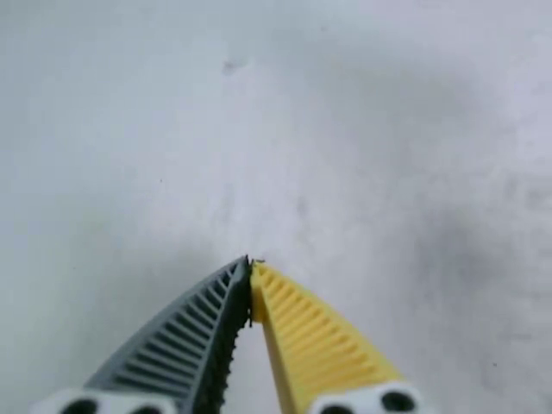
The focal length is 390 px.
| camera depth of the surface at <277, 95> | 23.7 centimeters. |
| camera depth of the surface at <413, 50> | 24.6 centimeters. |
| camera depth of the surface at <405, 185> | 20.5 centimeters. |
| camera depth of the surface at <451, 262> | 18.5 centimeters. |
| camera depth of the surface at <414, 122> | 22.2 centimeters. |
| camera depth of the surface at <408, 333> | 17.2 centimeters. |
